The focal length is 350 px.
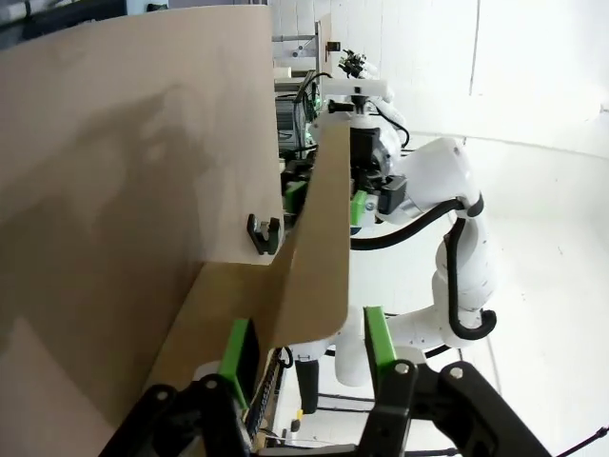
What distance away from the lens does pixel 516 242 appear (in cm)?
411.4

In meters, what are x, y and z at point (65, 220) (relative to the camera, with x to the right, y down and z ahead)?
(-0.145, -0.008, 0.173)

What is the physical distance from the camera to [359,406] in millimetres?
2551

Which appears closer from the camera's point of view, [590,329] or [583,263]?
[590,329]

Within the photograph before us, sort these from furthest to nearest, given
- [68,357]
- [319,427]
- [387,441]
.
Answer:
[319,427] → [68,357] → [387,441]

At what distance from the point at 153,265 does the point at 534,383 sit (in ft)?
11.587

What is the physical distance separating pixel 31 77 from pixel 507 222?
5333 mm

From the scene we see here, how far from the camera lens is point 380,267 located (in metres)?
3.881

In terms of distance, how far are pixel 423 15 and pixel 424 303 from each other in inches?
121.65

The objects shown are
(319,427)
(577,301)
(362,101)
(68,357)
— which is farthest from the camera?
(577,301)

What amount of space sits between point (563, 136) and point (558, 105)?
46.8cm

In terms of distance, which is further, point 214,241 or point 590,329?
point 590,329

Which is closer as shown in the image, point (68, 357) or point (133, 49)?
point (68, 357)

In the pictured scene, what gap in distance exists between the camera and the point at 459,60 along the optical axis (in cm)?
325.9

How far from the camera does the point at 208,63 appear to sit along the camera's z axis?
1.178ft

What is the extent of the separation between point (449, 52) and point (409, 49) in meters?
0.462

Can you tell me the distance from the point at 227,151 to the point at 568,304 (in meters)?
4.348

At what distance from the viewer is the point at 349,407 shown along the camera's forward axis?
8.341 feet

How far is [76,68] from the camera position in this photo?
0.160m

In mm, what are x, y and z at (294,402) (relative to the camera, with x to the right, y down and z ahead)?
(-47, 768, 1450)

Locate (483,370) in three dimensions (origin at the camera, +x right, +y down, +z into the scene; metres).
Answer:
(1.674, 1.277, 2.749)

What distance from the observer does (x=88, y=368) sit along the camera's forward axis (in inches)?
7.58

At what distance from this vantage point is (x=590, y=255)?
374.0cm
